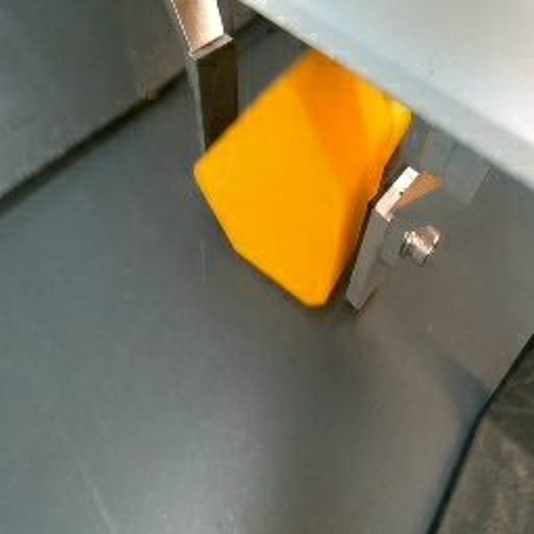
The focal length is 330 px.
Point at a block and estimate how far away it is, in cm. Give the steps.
Location: (293, 178)
Opposite edges: (237, 123), (364, 211)
Apparent size = sqrt((364 - 237)^2 + (211 - 123)^2) = 155 px
Physical size: about 5.0 cm
Distance = focal length * physical size / apparent size = 330 * 5.0 / 155 = 10.6 cm
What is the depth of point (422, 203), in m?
0.095
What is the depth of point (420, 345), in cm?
12.7
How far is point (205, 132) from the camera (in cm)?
15.2
